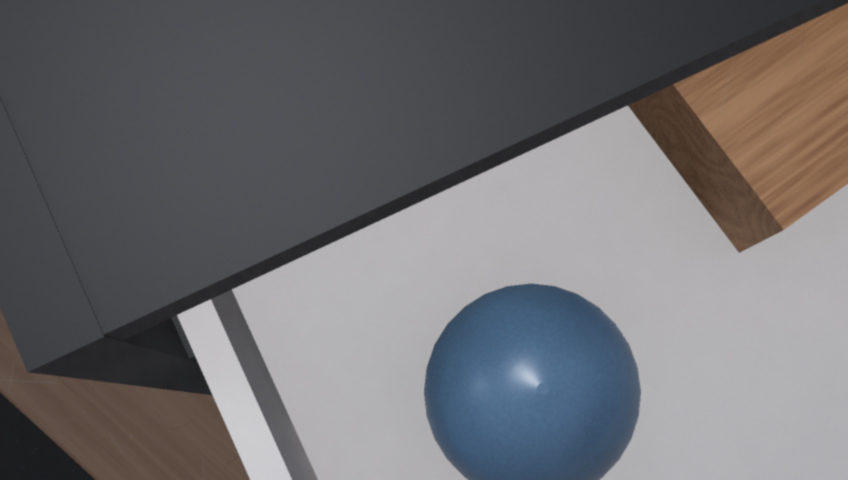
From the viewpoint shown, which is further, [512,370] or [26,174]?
[512,370]

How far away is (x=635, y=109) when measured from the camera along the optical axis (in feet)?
1.058

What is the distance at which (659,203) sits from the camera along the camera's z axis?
32.2 centimetres

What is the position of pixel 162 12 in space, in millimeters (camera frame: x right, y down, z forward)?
(-52, -45, 239)

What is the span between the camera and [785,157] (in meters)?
0.284

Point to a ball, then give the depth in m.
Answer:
(532, 387), 0.263 m

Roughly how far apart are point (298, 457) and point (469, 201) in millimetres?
83

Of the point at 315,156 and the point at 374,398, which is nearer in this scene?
the point at 315,156

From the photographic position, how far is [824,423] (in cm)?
31.4

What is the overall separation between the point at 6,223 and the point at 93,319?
26mm

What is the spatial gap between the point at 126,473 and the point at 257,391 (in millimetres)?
441

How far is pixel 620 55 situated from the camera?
0.784 ft

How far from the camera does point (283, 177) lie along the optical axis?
235 mm

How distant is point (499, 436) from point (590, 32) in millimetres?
90

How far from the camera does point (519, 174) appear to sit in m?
0.323

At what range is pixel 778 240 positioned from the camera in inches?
12.64

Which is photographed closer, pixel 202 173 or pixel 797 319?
pixel 202 173

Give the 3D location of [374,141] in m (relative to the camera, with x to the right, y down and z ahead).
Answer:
(-0.010, -0.019, 0.236)
